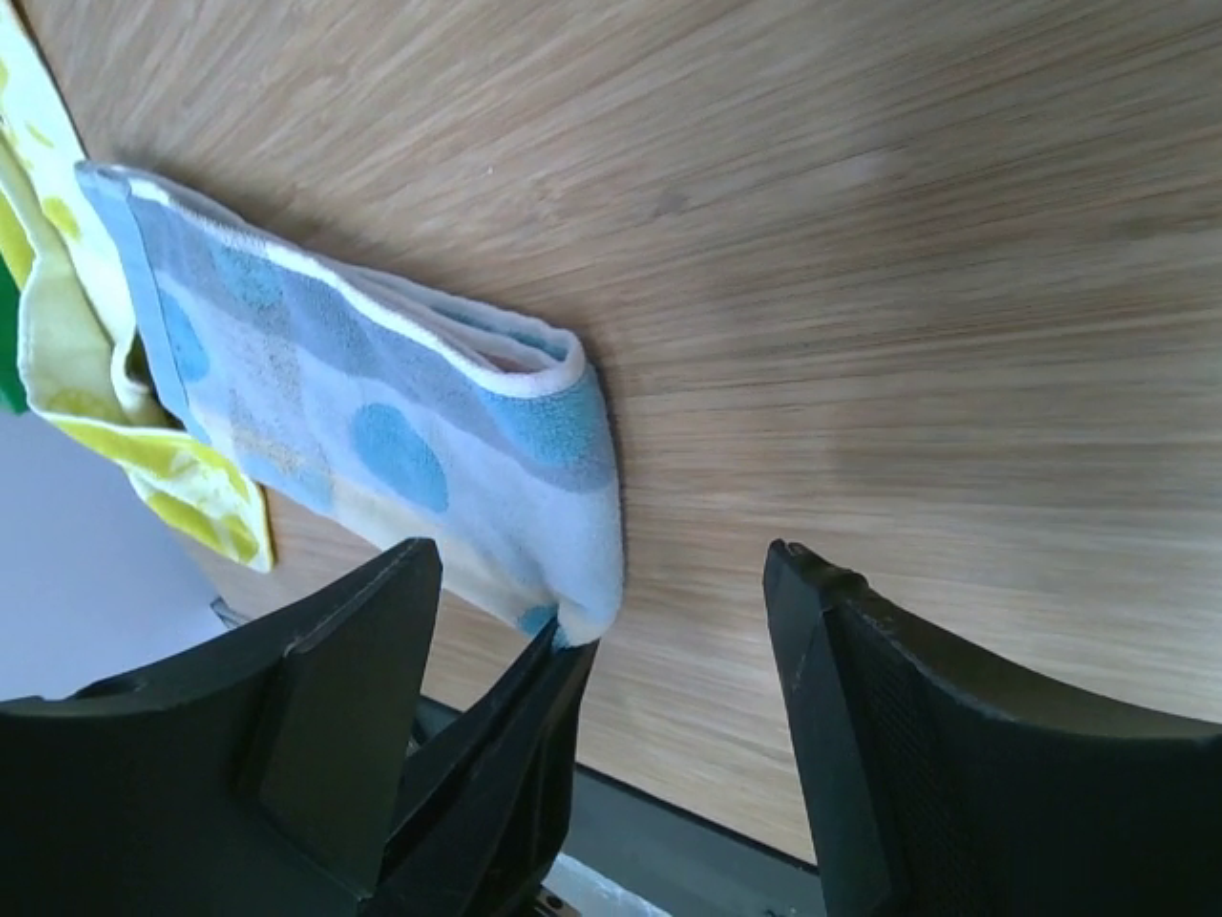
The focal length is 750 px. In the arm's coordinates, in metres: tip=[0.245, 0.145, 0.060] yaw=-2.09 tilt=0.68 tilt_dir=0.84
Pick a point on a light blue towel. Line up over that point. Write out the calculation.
Light blue towel: at (409, 409)
Spot straight below the gripper: (725, 429)
Error right in the picture ≈ -0.101 m
Error up in the picture ≈ -0.033 m (measured parallel to the ground, though from here the point appears above the landing spot)
Picture right, in the arm's axes = (cos(yaw), sin(yaw)) = (cos(-2.09), sin(-2.09)) = (-0.496, -0.868)
Picture up, in the arm's axes = (-sin(yaw), cos(yaw)) = (0.868, -0.496)
Move = error right × picture right + error up × picture up = -0.101 × (-0.496, -0.868) + (-0.033) × (0.868, -0.496) = (0.021, 0.104) m
New position = tip + move = (0.245, 0.145) + (0.021, 0.104) = (0.266, 0.249) m
Distance to move = √(0.021² + 0.104²) = 0.106 m
Already lined up (within 0.02 m)? 0.106 ≥ 0.02, so no
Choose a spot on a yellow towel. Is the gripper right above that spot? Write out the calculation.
Yellow towel: at (79, 348)
Spot straight below the gripper: (725, 429)
Error right in the picture ≈ -0.407 m
Error up in the picture ≈ -0.132 m (measured parallel to the ground, though from here the point appears above the landing spot)
Picture right, in the arm's axes = (cos(yaw), sin(yaw)) = (cos(-2.09), sin(-2.09)) = (-0.496, -0.868)
Picture up, in the arm's axes = (-sin(yaw), cos(yaw)) = (0.868, -0.496)
Move = error right × picture right + error up × picture up = -0.407 × (-0.496, -0.868) + (-0.132) × (0.868, -0.496) = (0.087, 0.419) m
New position = tip + move = (0.245, 0.145) + (0.087, 0.419) = (0.332, 0.564) m
Distance to move = √(0.087² + 0.419²) = 0.428 m
Lined up (within 0.02 m)? 0.428 ≥ 0.02, so no
